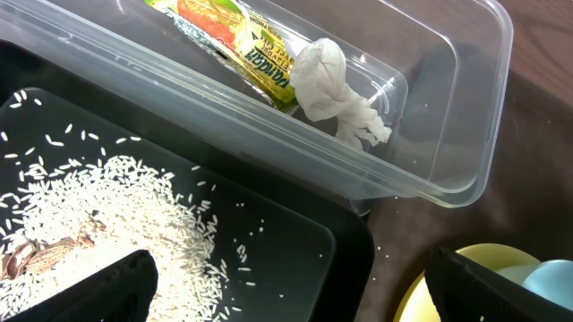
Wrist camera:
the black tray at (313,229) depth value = 21.9 cm
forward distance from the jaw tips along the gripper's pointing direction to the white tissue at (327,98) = 12.1 cm
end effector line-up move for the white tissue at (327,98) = 2.6 cm right, then 2.5 cm up
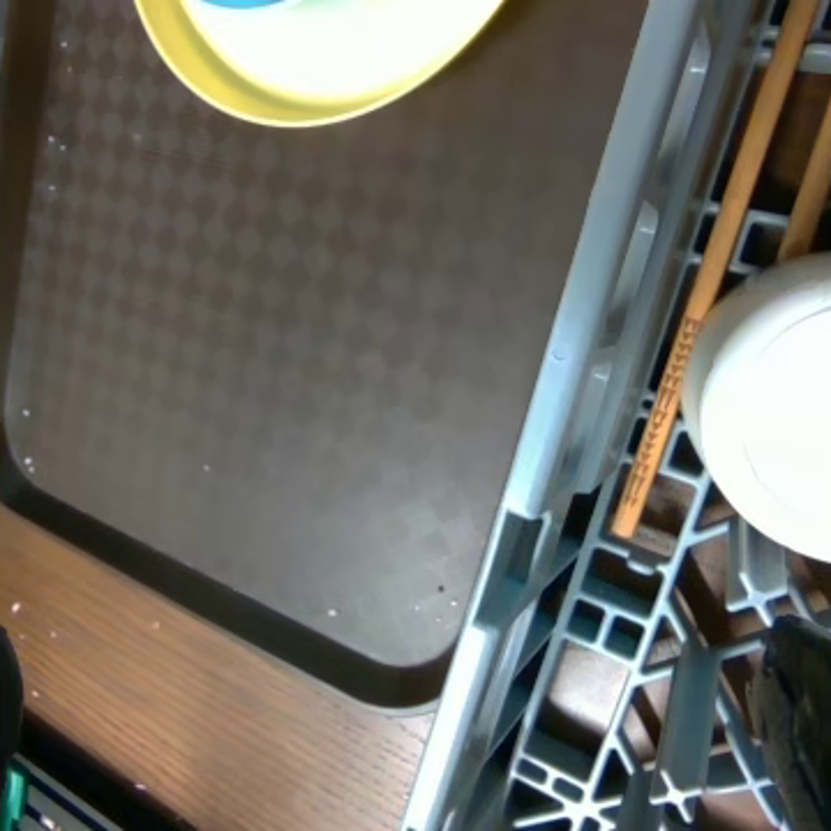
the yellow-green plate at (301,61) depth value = 29.0 cm
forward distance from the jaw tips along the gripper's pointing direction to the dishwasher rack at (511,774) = 12.4 cm
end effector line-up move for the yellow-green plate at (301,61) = 3.0 cm left, then 7.5 cm up
